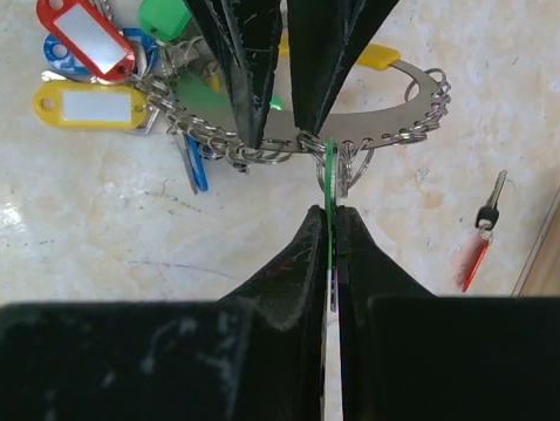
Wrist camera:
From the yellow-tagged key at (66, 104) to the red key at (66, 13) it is 4 centimeters.
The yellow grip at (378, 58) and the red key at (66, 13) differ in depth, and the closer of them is the red key.
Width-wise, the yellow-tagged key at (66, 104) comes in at 2 centimeters.
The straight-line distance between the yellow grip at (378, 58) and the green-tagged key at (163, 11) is 11 centimeters.
